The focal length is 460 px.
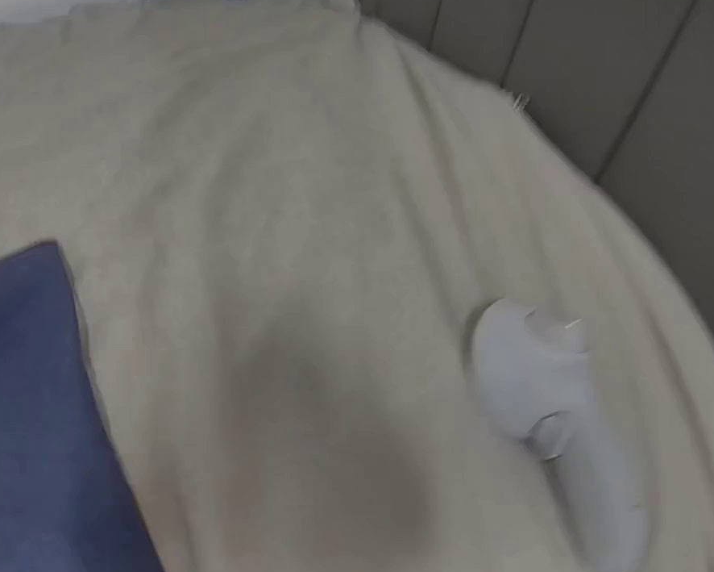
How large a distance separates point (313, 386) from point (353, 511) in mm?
54

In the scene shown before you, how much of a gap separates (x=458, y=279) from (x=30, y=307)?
23.4cm

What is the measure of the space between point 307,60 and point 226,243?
28.6 cm

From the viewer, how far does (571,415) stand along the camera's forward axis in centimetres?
18.6

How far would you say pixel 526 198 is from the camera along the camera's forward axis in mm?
305

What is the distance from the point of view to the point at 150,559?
12.9 cm

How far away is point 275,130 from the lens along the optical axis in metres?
0.31

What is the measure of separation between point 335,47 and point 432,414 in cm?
42.9

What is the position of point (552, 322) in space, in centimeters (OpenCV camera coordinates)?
(8.8, 1.2, 19.8)

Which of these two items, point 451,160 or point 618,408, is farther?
point 451,160

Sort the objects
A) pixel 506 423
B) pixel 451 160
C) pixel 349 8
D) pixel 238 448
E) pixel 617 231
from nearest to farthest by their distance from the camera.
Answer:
pixel 238 448 < pixel 506 423 < pixel 617 231 < pixel 451 160 < pixel 349 8

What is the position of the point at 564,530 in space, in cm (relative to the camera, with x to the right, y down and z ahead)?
(9.9, 9.9, 17.5)

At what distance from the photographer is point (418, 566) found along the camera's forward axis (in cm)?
14.9

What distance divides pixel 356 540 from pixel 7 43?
676 millimetres

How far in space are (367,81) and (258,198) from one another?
0.21 metres

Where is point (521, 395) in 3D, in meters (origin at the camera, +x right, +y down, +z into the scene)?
(0.074, 0.044, 0.193)

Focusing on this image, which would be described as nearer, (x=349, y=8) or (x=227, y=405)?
(x=227, y=405)

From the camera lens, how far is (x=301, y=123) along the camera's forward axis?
0.33m

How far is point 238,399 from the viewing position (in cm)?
17.3

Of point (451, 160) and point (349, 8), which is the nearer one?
point (451, 160)

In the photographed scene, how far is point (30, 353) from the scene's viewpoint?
0.19 metres

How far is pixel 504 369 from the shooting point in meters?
0.20

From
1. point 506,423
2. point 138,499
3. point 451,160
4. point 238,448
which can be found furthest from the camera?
point 451,160
